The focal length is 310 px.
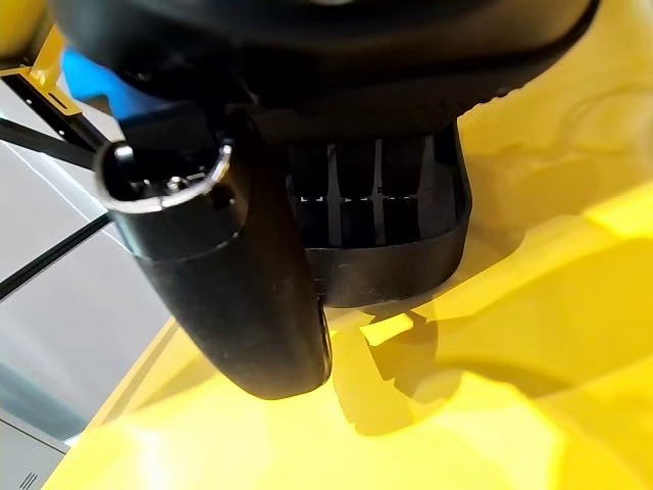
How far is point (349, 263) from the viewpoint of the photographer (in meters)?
0.10

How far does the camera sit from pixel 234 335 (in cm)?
6.3

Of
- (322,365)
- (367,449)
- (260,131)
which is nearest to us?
(260,131)

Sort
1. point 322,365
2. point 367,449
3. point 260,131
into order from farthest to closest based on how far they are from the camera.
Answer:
point 367,449
point 322,365
point 260,131

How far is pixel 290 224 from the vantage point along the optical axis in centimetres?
6.3

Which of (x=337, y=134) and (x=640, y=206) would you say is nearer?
(x=337, y=134)

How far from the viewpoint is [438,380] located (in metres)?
0.11

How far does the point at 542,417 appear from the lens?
8.4 cm

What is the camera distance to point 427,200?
10.5 cm

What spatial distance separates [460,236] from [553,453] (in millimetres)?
64

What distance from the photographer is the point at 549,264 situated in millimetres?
118

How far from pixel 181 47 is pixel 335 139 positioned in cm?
3.3

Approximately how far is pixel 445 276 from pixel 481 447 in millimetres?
52

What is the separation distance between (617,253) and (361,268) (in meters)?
0.09

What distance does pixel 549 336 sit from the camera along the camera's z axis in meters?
0.10

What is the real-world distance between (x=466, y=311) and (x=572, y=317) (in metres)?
0.03

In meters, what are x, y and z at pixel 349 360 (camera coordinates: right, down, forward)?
(0.011, 0.048, 0.138)

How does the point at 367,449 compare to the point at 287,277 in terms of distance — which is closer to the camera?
the point at 287,277

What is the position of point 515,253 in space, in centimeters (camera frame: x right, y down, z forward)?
(8.0, 0.0, 12.9)

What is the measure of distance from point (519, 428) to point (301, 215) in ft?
0.29

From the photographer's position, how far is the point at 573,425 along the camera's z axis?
0.08 metres

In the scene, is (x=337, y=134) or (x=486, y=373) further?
(x=486, y=373)

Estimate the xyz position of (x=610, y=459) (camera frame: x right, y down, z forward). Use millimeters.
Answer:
(66, 48, 69)
